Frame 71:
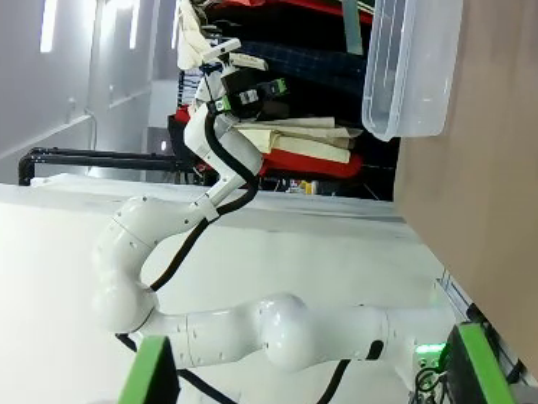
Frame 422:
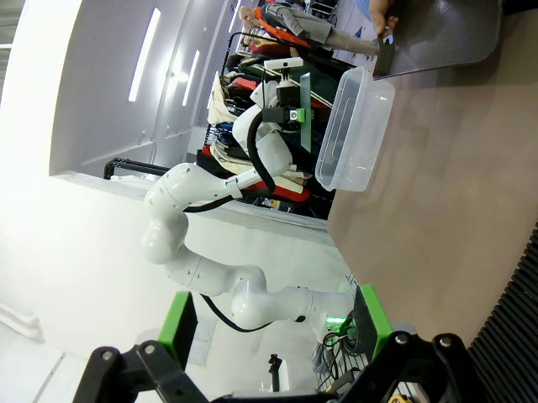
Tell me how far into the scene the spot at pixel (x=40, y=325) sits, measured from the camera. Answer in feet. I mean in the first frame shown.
It's about 7.1 ft away.
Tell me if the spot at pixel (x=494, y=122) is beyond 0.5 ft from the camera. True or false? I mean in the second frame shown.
True
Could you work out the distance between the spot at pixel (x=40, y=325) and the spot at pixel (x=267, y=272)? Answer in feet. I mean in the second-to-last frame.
Close to 3.5 ft.
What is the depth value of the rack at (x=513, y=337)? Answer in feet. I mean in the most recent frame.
About 0.7 ft from the camera.
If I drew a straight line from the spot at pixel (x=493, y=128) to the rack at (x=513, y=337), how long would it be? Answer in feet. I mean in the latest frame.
About 0.9 ft, straight-line.
